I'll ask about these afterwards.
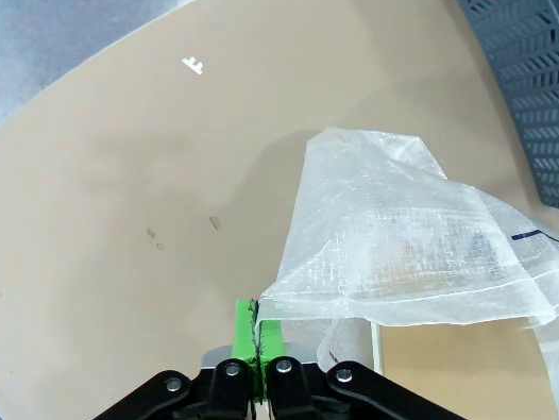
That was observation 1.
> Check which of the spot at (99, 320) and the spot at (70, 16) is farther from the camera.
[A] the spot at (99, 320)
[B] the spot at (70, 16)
B
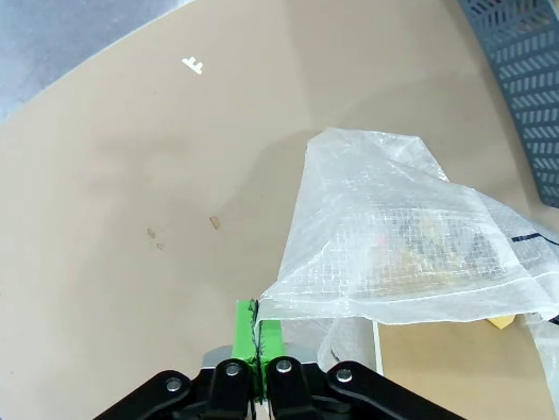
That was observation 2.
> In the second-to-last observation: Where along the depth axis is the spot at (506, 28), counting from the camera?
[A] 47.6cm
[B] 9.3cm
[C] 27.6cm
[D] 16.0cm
C
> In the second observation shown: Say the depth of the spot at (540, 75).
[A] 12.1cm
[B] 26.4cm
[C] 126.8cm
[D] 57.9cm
B
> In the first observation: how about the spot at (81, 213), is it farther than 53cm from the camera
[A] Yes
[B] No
B
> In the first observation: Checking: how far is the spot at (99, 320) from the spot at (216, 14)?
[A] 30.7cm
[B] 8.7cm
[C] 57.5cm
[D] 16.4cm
A
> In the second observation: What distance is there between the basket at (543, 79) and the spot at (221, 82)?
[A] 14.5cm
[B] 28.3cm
B
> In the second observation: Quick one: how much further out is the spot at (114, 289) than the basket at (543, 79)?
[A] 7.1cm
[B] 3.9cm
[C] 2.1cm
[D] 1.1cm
A
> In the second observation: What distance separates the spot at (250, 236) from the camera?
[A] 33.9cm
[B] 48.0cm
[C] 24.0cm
A
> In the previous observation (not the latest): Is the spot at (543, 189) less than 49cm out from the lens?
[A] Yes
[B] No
A
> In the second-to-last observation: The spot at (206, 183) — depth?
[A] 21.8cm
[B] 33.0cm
B
